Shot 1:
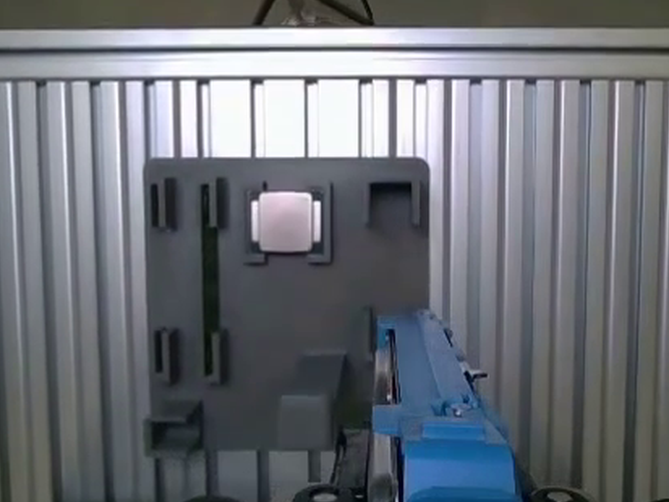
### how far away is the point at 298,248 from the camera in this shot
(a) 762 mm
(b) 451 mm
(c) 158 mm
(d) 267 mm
(b)

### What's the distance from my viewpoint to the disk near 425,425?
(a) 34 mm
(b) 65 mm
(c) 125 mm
(c)

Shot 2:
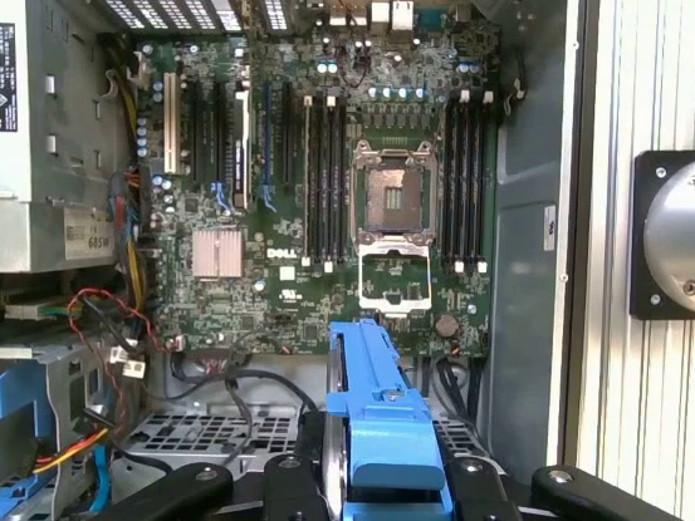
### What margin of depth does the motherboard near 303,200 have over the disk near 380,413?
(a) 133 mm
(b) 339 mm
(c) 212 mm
(b)

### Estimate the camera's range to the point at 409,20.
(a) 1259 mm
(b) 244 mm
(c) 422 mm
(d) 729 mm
(c)

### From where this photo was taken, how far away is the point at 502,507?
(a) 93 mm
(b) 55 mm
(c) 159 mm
(a)

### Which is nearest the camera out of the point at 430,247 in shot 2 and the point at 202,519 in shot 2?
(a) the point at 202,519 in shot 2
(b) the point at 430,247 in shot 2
(a)

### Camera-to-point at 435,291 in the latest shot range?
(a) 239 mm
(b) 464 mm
(b)

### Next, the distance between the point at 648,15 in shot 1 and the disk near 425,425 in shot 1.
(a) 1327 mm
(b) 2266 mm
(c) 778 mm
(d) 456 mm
(a)

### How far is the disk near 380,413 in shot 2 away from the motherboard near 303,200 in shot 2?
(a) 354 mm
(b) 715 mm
(a)

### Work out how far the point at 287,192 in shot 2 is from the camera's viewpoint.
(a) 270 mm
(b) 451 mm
(b)

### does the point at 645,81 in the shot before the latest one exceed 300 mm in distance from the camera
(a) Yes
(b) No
(a)

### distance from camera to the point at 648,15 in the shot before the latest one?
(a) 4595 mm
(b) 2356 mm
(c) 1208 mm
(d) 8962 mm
(c)

